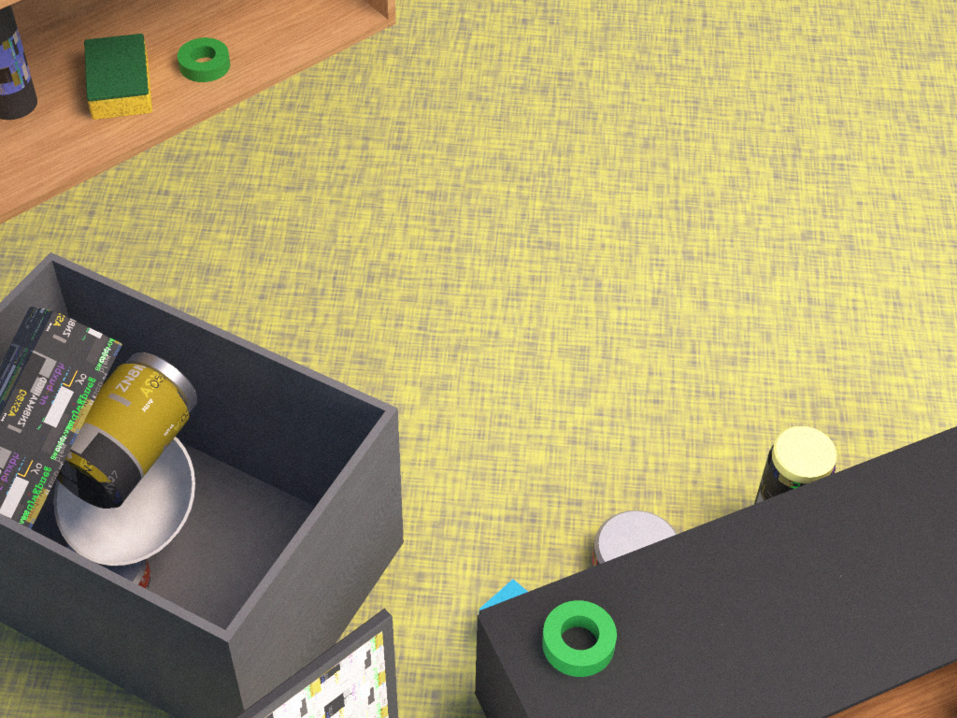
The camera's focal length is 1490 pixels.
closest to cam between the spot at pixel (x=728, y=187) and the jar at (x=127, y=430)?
jar at (x=127, y=430)
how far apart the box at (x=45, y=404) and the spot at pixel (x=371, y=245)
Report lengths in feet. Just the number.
1.8
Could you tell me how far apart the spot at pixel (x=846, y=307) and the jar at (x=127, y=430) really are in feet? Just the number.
2.7
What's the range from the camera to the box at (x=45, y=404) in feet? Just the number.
4.1
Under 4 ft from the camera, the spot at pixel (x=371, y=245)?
No.
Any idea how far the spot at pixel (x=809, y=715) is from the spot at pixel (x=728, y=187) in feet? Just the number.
2.5
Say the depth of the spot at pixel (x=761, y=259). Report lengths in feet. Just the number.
5.6
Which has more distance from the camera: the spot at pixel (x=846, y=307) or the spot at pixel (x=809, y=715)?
spot at pixel (x=846, y=307)
